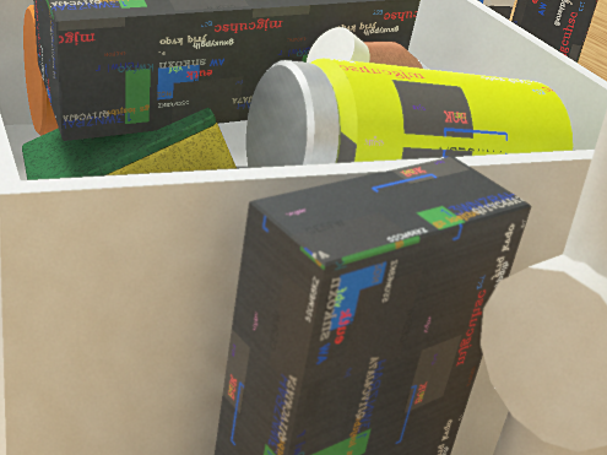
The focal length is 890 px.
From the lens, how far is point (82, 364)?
0.317 metres

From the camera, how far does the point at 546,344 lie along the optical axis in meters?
0.254

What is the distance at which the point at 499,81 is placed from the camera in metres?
0.407

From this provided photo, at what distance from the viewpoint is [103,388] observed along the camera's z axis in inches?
12.85

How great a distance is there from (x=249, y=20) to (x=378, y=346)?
0.224 m

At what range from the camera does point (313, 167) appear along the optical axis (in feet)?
1.041

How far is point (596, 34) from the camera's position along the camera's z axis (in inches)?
44.93

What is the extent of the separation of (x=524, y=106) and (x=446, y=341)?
0.455ft

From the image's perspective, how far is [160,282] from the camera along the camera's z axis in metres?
0.311

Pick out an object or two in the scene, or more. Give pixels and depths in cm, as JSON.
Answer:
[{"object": "box", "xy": [195, 26], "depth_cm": 44.1}]

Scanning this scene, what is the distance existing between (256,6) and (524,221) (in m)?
0.208

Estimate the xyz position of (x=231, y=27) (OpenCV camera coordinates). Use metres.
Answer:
(-0.036, -0.100, 0.449)

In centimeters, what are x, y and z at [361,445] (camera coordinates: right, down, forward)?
(2.0, 7.6, 30.9)

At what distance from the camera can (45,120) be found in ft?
1.749
